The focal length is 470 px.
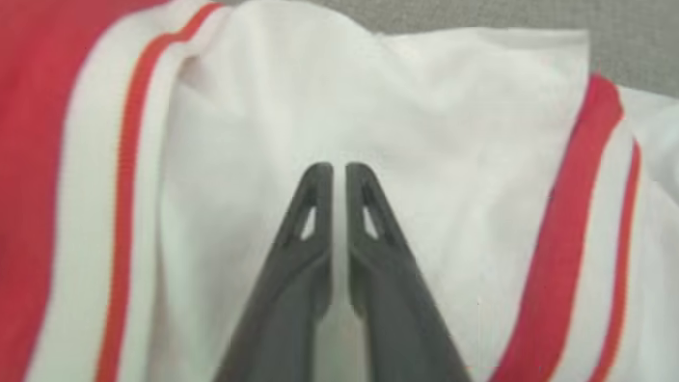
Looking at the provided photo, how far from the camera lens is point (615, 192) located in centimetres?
10.4

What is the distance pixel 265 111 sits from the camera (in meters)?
0.112

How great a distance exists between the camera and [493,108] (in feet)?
0.369

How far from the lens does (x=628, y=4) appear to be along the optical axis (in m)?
0.193

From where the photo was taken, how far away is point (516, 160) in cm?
10.8

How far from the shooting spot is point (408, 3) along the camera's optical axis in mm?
193

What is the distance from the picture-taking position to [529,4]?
19.2 cm

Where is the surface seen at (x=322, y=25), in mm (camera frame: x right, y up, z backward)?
(-4, 44, -122)

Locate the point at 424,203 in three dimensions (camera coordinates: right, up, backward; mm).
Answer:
(19, -3, -107)

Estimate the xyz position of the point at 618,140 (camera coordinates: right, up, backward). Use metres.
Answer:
(0.067, 0.012, -0.110)

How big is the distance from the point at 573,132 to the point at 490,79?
0.91 inches

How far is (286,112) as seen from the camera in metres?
0.112

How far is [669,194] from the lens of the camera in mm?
125
